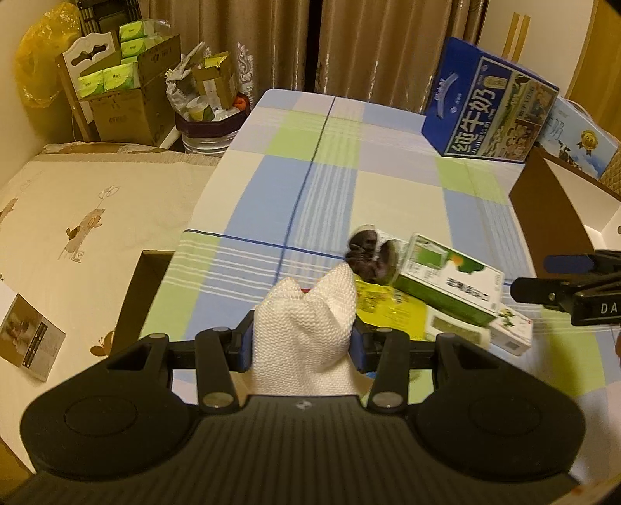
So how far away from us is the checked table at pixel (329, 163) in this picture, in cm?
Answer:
Somewhere near 43.8 centimeters.
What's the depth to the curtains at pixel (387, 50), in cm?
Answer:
That's 114.3 centimeters.
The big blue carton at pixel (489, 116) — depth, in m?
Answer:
Approximately 0.423 meters.
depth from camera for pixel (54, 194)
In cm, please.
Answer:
The camera is 73.5 centimeters from pixel (54, 194).
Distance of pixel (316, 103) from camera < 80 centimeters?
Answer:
Yes.
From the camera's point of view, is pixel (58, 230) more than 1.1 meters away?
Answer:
No.
